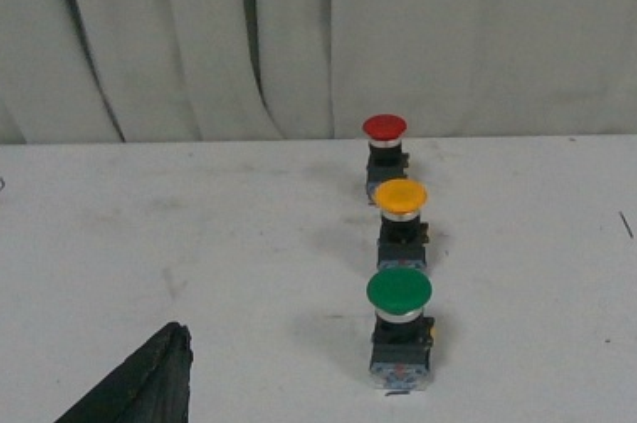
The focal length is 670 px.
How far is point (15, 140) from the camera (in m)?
0.727
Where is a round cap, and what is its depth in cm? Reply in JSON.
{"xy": [399, 292], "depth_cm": 39.2}
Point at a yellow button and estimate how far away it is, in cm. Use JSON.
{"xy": [399, 197], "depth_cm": 47.9}
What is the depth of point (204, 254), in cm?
55.2
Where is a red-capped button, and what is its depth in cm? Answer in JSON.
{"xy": [384, 126], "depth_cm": 57.4}
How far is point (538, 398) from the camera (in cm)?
41.3
